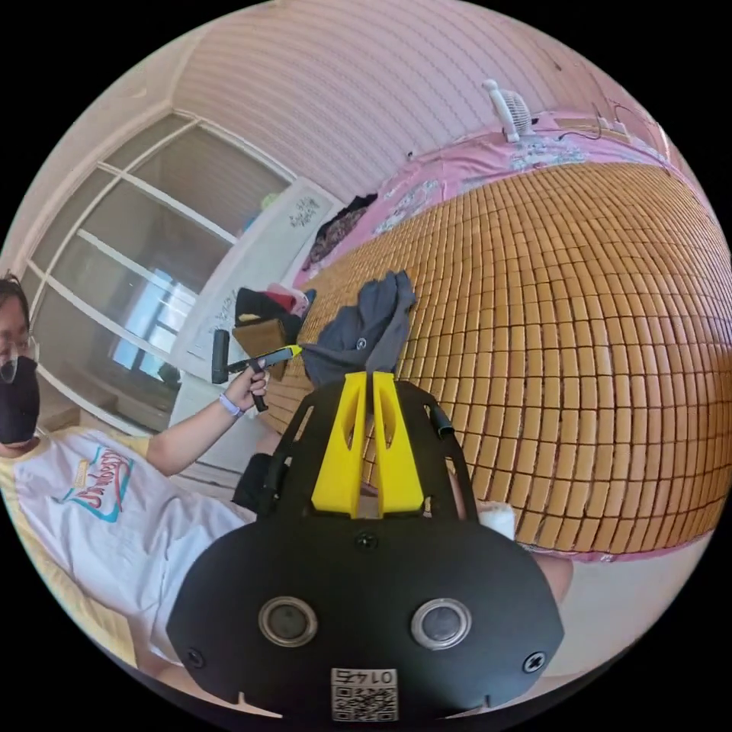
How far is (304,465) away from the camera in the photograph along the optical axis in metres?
0.068

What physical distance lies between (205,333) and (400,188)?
130.7 centimetres

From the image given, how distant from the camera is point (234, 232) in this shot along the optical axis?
3.888 ft

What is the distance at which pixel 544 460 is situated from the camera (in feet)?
0.532

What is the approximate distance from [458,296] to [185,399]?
1.441 m

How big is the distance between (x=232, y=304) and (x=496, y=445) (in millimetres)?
1370

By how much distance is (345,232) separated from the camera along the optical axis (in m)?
1.009

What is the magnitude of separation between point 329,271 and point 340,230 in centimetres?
35.2

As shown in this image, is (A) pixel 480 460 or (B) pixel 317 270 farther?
(B) pixel 317 270

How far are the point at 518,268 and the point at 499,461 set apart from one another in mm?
288

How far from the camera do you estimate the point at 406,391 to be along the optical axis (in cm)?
9.9

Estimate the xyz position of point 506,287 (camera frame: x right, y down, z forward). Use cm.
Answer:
(21.4, -13.3, 27.0)

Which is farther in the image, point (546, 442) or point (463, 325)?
point (463, 325)

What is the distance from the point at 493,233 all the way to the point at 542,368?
0.299 metres

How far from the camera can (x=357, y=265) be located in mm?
700

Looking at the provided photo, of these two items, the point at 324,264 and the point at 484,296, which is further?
the point at 324,264

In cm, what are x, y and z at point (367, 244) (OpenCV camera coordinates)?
(0.1, -50.3, 74.2)

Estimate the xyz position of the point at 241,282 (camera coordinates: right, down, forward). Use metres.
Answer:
(-0.764, -0.554, 1.098)

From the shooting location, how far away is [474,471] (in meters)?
0.211

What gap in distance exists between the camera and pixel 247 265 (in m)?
1.113

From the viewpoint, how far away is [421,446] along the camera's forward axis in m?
0.074

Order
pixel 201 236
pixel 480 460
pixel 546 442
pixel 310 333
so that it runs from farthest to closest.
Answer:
pixel 201 236, pixel 310 333, pixel 480 460, pixel 546 442

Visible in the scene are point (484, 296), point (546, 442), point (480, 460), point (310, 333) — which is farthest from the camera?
point (310, 333)
